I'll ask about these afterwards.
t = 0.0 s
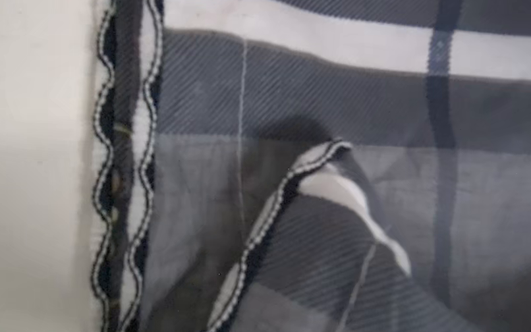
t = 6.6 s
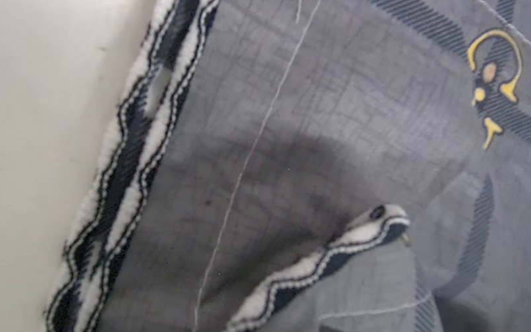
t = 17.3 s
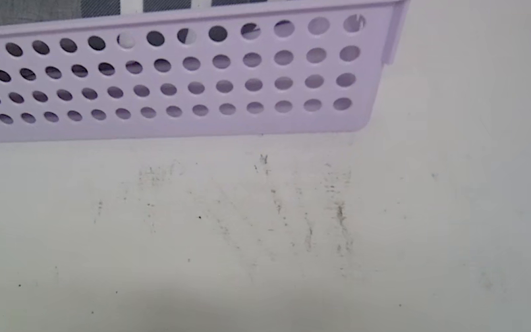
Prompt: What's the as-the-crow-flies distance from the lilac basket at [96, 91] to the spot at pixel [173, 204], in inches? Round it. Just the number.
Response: 3

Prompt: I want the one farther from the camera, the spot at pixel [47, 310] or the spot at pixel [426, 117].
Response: spot at pixel [426, 117]

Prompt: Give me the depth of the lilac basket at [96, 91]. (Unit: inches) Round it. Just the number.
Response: 9

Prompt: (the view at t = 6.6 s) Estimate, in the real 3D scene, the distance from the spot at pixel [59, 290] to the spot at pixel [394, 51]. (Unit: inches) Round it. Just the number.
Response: 4

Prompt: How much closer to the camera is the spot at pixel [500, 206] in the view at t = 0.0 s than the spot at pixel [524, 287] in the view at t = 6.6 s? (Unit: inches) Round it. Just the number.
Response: 1

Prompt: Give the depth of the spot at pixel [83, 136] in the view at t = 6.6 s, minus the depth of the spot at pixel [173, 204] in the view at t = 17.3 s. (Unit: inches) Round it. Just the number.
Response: -5

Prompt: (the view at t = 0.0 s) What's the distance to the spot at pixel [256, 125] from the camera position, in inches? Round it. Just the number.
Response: 5

